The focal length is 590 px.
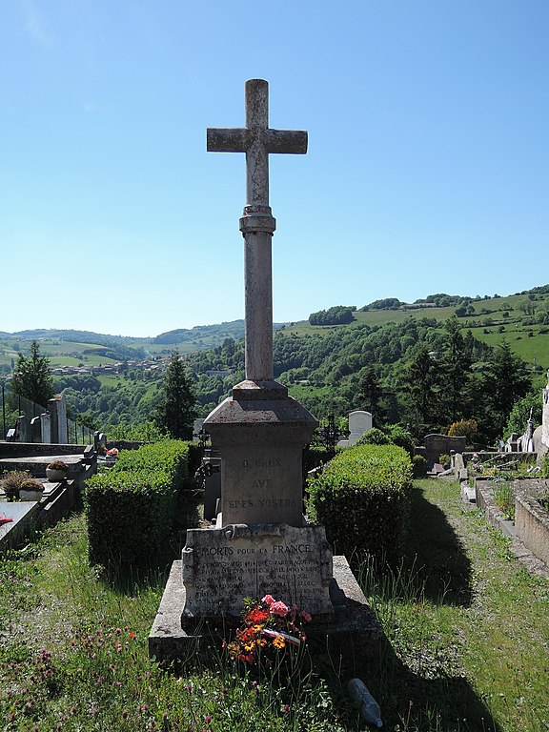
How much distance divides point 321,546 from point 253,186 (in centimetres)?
341

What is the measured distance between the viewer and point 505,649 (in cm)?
540

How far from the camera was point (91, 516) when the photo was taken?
7902 mm

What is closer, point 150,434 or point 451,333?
point 150,434

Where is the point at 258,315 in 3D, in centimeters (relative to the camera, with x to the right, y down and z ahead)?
(-15, -48, 559)

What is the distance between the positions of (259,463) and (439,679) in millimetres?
2282

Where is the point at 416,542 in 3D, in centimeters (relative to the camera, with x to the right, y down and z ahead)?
(225, 281, 934)

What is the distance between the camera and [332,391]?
72.5 meters

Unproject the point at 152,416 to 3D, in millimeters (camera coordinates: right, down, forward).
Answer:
(-8547, 3586, 41312)

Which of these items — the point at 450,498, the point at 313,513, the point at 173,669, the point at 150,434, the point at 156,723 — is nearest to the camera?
the point at 156,723

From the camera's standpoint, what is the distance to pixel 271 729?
379 cm

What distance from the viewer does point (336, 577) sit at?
592 centimetres

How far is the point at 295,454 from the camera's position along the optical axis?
17.5 ft

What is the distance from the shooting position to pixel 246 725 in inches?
149

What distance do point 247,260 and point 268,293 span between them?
1.20 ft

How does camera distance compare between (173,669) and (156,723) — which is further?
(173,669)

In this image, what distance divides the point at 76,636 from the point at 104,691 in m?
1.13

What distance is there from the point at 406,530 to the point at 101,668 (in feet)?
16.9

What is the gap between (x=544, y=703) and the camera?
14.6 ft

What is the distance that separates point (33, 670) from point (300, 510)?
2494mm

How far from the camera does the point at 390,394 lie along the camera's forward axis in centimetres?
4366

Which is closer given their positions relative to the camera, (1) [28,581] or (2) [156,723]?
(2) [156,723]

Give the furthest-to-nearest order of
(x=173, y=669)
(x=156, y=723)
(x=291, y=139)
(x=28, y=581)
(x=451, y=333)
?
(x=451, y=333)
(x=28, y=581)
(x=291, y=139)
(x=173, y=669)
(x=156, y=723)
